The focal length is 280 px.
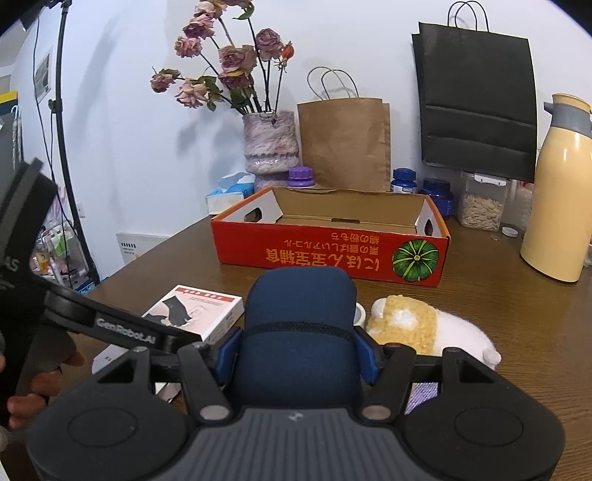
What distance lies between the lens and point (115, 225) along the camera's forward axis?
111.0 centimetres

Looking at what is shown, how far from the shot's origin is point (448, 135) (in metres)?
0.437

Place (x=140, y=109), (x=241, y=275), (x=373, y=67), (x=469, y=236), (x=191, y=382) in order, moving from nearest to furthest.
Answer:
(x=191, y=382) → (x=241, y=275) → (x=469, y=236) → (x=373, y=67) → (x=140, y=109)

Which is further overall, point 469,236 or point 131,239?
point 131,239

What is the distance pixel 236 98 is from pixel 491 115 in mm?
557

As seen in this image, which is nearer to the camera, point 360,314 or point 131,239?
point 360,314

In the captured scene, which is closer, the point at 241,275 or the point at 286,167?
the point at 241,275

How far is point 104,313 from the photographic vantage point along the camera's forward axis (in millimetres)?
121

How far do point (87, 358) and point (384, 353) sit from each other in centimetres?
31.5

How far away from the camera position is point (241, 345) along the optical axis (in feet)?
0.379

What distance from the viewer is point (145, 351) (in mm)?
81

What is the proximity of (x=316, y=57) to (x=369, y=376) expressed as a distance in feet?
2.354

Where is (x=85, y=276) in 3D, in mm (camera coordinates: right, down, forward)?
(-1355, 58, 1379)

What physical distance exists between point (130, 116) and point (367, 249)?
1.034 meters

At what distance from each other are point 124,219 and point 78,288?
2.101 ft

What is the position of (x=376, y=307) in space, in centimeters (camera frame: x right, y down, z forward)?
(6.5, 3.3, 21.8)

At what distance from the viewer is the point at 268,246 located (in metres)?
0.374

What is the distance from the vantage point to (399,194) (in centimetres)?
49.3

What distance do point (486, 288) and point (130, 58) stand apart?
127.2 centimetres

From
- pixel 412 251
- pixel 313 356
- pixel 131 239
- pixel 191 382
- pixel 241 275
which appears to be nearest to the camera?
pixel 191 382

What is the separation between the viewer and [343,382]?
0.096 metres

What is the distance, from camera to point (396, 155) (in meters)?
0.597

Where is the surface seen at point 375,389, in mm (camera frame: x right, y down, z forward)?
(21, 32, 66)
